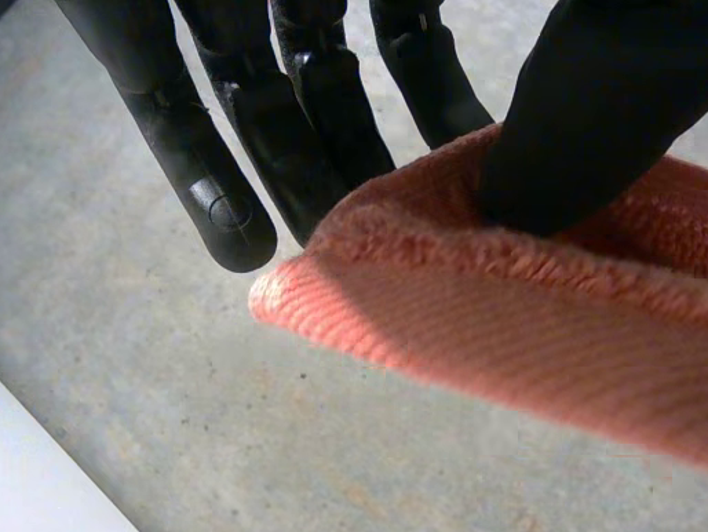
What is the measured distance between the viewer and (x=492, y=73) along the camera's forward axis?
0.80m

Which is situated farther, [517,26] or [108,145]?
[108,145]

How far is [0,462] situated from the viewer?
0.75 m

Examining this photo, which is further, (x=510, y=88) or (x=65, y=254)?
(x=65, y=254)

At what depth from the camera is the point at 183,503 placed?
2.448 feet

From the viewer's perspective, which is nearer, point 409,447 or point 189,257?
point 409,447

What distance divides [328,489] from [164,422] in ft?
0.87

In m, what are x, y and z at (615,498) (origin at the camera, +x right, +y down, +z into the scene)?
(0.296, 0.263, 0.593)

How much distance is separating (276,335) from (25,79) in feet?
2.64

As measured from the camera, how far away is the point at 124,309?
874 mm

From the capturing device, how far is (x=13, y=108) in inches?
43.50

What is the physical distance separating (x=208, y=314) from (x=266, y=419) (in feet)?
0.61

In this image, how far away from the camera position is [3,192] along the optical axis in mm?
1038

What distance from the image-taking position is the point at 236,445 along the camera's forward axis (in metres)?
0.75

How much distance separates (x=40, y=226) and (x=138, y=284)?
0.25 m

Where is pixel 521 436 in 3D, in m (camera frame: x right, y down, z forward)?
(0.202, 0.206, 0.642)

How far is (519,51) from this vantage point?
31.43 inches
